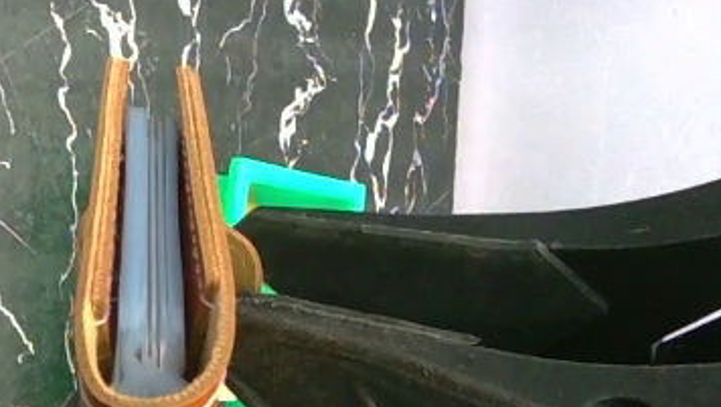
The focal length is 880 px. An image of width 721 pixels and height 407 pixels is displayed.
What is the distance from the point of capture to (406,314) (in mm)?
203

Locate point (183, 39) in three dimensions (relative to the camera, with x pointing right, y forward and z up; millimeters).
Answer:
(-100, 496, 92)

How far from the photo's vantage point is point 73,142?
16.97 inches

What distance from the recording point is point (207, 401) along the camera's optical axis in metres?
0.087

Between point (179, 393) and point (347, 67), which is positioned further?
point (347, 67)

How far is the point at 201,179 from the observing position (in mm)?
113

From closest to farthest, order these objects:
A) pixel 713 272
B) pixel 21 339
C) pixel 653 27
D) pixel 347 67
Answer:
pixel 713 272 < pixel 21 339 < pixel 347 67 < pixel 653 27

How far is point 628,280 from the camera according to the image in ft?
0.622

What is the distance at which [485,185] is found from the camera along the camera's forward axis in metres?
0.820

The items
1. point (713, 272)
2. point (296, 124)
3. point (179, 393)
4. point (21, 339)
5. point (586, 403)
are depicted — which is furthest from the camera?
point (296, 124)

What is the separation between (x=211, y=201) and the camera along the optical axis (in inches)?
4.35

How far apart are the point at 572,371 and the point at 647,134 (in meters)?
0.629

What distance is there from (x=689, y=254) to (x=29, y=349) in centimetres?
32.8

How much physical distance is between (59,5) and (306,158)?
0.231 m

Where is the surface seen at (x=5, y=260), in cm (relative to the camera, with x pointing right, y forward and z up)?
(-17.0, 39.8, -2.6)

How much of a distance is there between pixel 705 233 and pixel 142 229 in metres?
0.117

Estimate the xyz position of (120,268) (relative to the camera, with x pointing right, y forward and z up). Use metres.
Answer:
(-0.029, 0.103, -0.008)

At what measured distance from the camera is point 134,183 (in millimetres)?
115

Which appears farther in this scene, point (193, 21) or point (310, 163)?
point (310, 163)

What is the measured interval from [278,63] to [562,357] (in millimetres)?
403

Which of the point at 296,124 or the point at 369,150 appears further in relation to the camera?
the point at 369,150

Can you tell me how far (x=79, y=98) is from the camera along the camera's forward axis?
17.04 inches
